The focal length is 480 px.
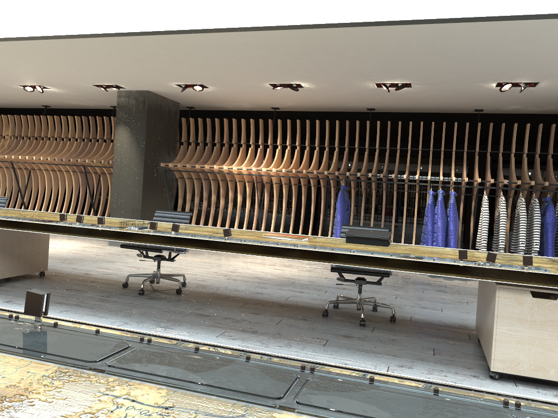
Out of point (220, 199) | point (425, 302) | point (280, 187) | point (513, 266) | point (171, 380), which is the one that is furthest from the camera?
point (280, 187)

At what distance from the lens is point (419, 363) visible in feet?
11.2

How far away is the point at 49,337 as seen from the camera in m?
1.16

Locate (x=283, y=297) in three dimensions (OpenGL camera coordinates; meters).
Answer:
(0.05, -1.06, -5.28)

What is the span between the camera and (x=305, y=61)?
19.6 feet

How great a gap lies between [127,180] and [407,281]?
503cm

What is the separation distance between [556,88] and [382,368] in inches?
202

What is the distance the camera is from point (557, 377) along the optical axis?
10.0 ft

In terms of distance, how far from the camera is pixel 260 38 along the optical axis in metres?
5.19

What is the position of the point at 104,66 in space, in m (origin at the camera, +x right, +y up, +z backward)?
(-2.48, 1.91, -6.85)

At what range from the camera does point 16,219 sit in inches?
171

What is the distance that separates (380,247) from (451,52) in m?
2.63

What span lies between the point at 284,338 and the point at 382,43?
319cm

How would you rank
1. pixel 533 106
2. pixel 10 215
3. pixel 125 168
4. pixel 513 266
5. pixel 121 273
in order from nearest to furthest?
pixel 513 266
pixel 10 215
pixel 121 273
pixel 533 106
pixel 125 168

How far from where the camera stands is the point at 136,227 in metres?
4.00

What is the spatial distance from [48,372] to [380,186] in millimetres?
14724

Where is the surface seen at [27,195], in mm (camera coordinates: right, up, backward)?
(-5648, 113, -10852)

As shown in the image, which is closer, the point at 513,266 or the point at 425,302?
the point at 513,266

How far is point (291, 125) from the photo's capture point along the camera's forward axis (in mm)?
12573

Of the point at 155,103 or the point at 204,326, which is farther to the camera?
the point at 155,103

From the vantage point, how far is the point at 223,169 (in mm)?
8946

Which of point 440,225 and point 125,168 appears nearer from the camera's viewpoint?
point 440,225

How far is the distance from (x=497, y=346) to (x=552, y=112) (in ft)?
20.9
